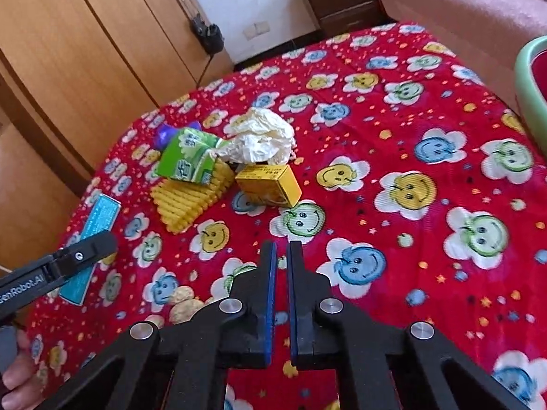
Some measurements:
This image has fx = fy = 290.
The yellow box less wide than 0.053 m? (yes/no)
Yes.
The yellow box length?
Around 0.046 m, longest side.
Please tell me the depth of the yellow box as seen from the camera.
About 0.196 m from the camera.
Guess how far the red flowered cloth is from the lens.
I'd say 0.177 m.
